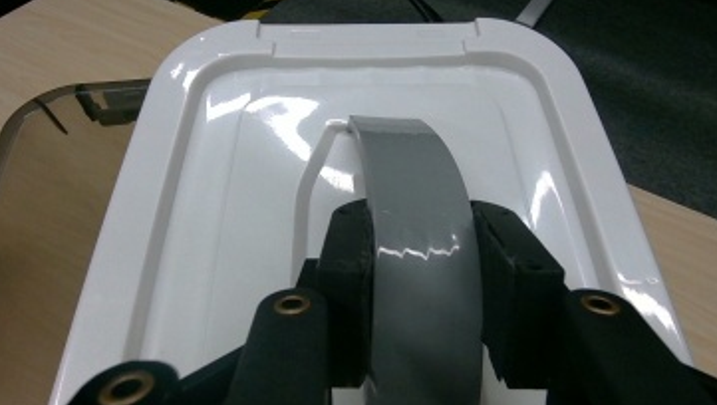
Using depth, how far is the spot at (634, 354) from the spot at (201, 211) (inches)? Somewhere around 6.5 inches.
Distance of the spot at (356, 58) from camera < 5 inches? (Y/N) N
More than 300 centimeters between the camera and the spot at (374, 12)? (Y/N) N
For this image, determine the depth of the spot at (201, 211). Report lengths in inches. 7.3 inches or so.
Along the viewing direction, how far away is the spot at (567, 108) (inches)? The camera is 7.7 inches from the spot at (567, 108).
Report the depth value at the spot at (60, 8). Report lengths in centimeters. Maybe 52.9 centimeters.
